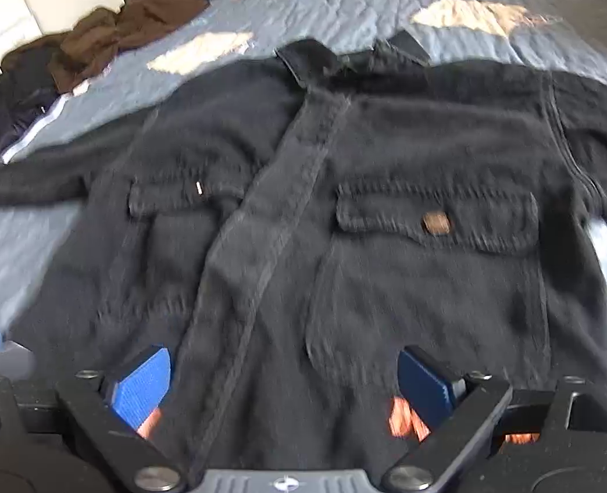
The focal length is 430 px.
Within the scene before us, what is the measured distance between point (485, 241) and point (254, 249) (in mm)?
165

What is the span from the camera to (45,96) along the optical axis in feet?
3.34

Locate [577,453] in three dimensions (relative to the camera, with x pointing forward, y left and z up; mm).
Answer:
(54, -45, -33)

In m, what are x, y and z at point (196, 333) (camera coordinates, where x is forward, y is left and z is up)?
(0.271, 0.069, -0.056)

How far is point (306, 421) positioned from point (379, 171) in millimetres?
213

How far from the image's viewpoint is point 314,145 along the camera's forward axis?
0.40 m

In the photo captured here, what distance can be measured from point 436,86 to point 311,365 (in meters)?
0.32

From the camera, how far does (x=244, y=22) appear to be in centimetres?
86.6

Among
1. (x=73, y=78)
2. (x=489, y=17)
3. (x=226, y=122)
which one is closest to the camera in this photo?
(x=226, y=122)

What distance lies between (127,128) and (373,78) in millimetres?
322

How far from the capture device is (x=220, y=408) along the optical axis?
0.23 m

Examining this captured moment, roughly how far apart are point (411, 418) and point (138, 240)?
0.886 feet

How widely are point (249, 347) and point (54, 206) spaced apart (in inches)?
14.39

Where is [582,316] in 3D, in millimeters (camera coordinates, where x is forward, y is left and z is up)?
(227, -174, -43)

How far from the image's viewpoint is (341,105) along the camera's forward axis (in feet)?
1.41

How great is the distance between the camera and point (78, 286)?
331mm

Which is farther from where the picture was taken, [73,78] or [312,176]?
[73,78]

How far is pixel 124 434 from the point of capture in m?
0.06

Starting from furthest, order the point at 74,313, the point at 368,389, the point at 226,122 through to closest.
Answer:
the point at 226,122, the point at 74,313, the point at 368,389

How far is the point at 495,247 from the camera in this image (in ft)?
0.93

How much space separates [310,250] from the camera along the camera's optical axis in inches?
12.13

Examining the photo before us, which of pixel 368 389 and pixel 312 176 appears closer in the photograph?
pixel 368 389

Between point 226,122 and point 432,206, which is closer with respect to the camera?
point 432,206
